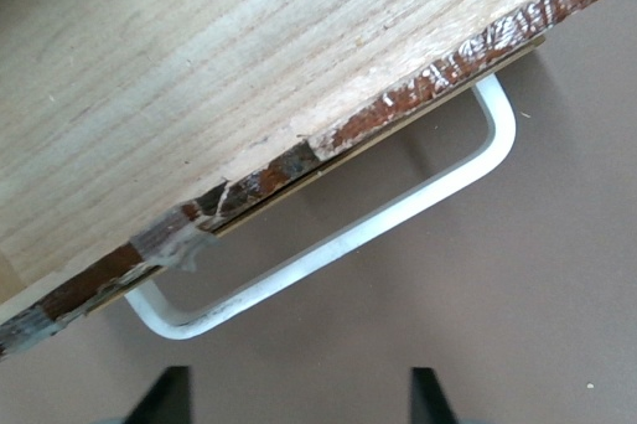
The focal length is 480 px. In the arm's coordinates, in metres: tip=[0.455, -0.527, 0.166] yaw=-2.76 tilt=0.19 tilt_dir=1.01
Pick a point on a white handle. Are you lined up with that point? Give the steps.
White handle: pixel (160, 316)
Spot straight below the gripper: (354, 251)
Error right in the image ≈ -0.071 m
Error up in the image ≈ 0.007 m (measured in the arm's xy plane; from this camera angle, the point appears below the landing spot)
Image right, in the arm's axes = (cos(yaw), sin(yaw)) = (cos(-2.76), sin(-2.76)) = (-0.928, -0.372)
Image up, in the arm's axes = (-sin(yaw), cos(yaw)) = (0.372, -0.928)
Move = error right × image right + error up × image up = -0.071 × (-0.928, -0.372) + 0.007 × (0.372, -0.928) = (0.068, 0.020) m
Goal = tip + move = (0.455, -0.527) + (0.068, 0.020) = (0.523, -0.507) m
Length of the move = √(0.068² + 0.020²) = 0.071 m
Lined up (within 0.02 m)? 0.071 ≥ 0.02, so no
